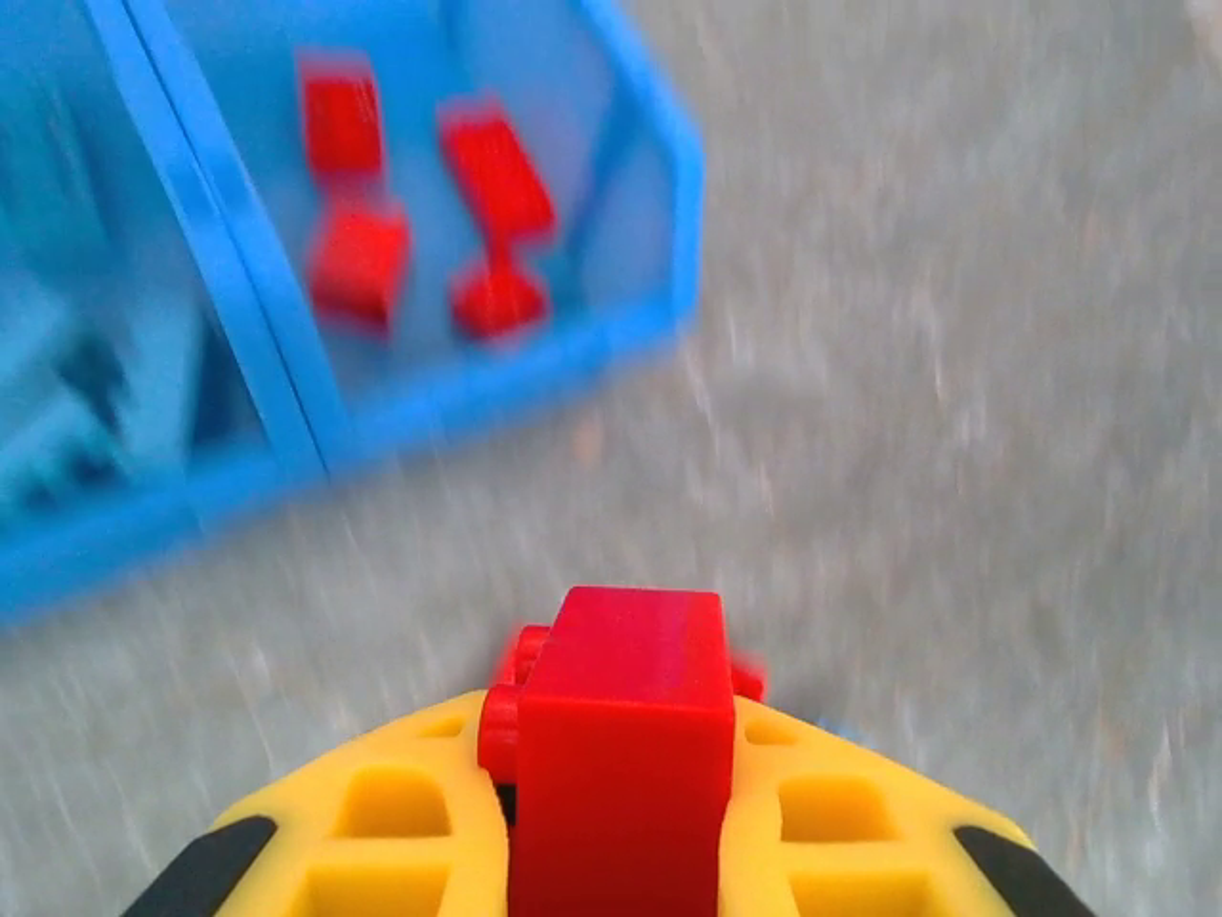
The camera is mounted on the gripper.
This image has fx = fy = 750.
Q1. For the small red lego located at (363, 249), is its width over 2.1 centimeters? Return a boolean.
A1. true

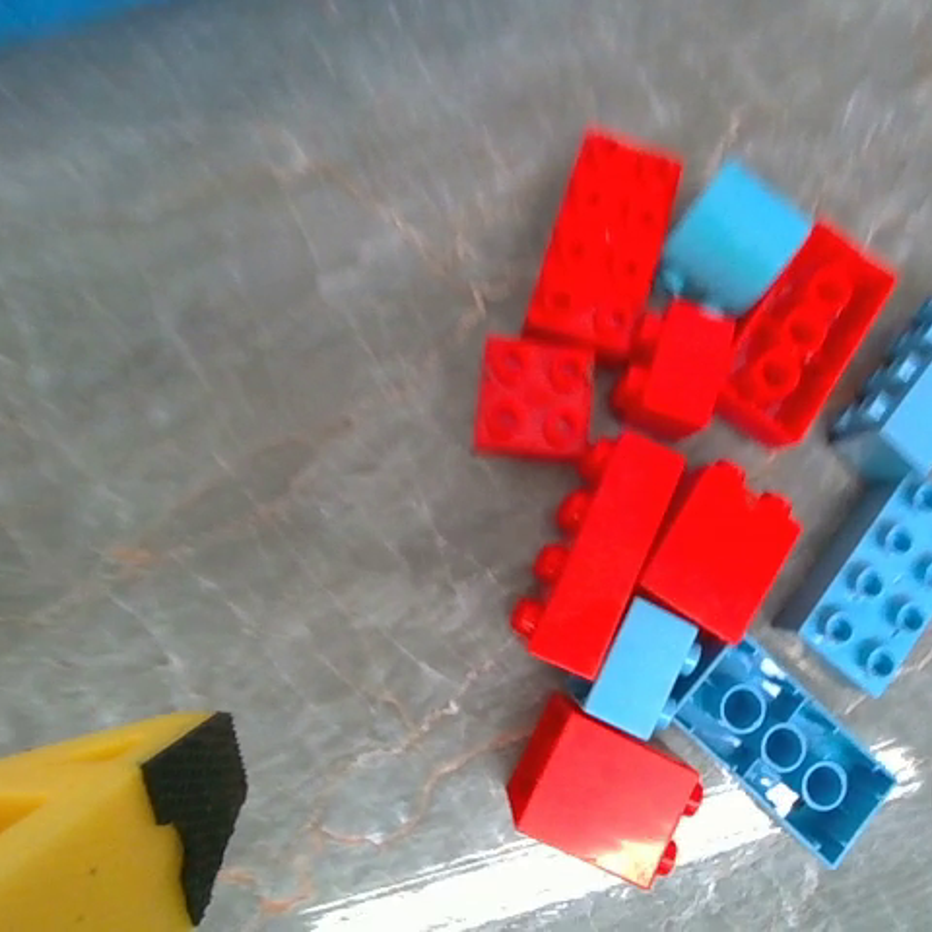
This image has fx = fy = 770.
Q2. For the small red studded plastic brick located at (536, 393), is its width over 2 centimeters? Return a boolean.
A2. true

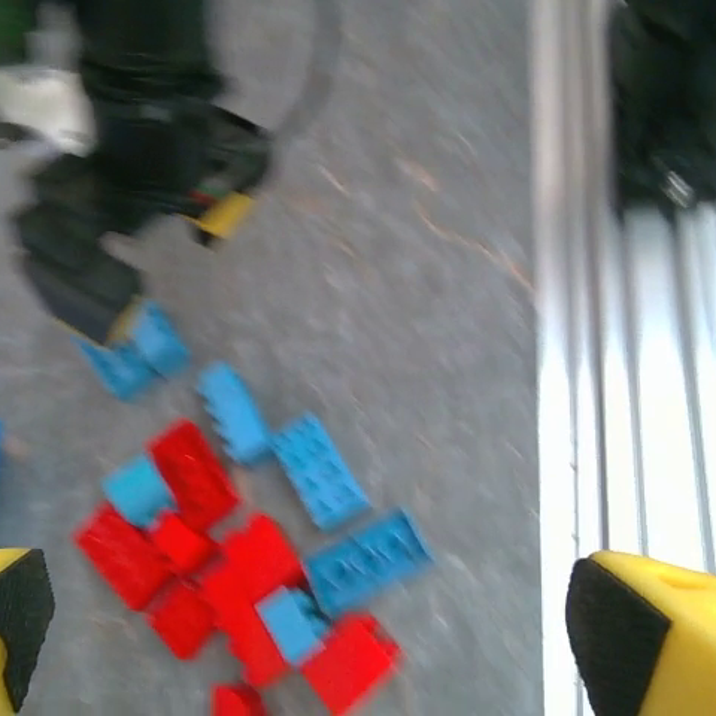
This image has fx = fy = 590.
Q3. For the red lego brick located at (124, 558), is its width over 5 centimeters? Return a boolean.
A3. false

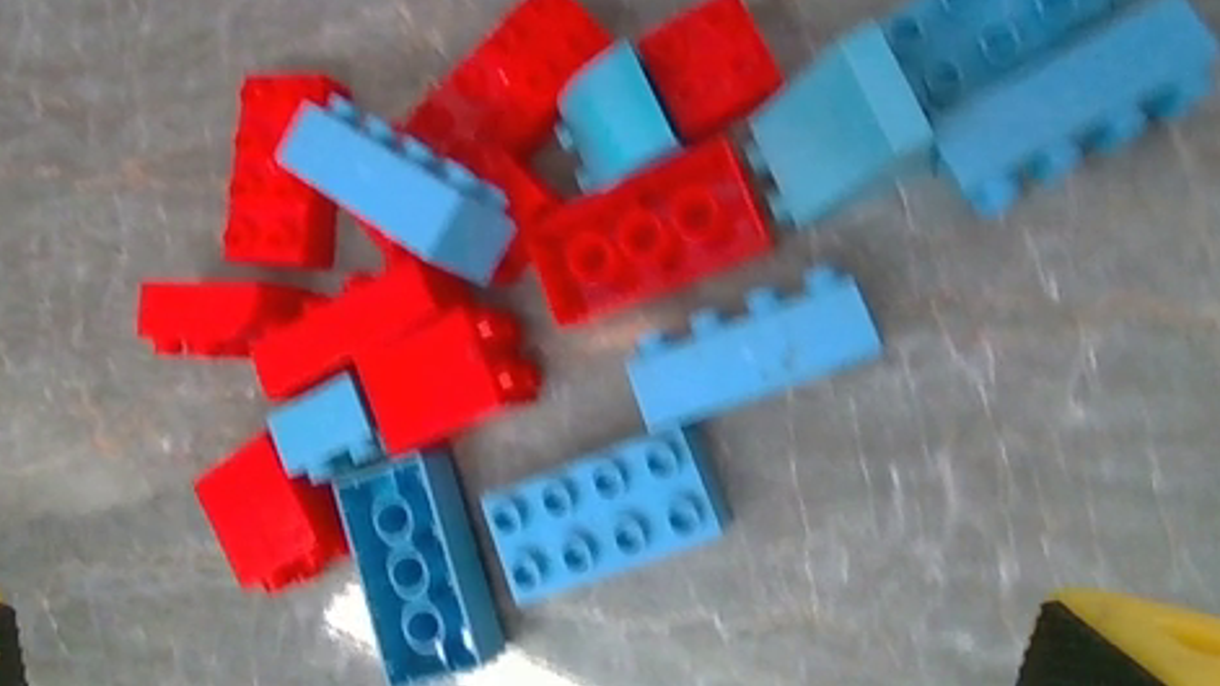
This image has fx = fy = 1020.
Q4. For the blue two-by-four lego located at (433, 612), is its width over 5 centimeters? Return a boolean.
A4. false

